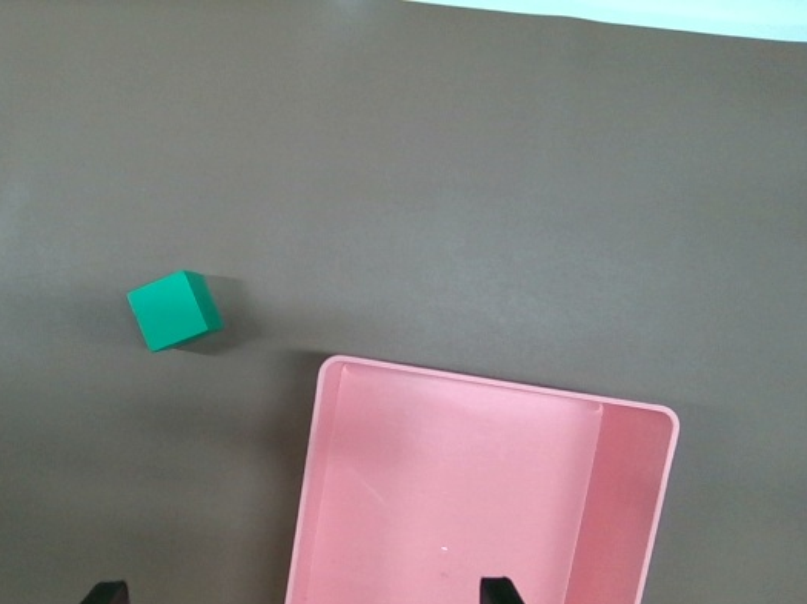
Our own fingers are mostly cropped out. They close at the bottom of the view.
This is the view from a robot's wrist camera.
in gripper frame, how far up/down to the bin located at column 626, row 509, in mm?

Go 73 mm down.

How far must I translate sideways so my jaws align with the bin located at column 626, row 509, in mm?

Around 221 mm right.

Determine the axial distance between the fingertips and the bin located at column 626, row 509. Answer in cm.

Roughly 26.3 cm ahead of the tips.

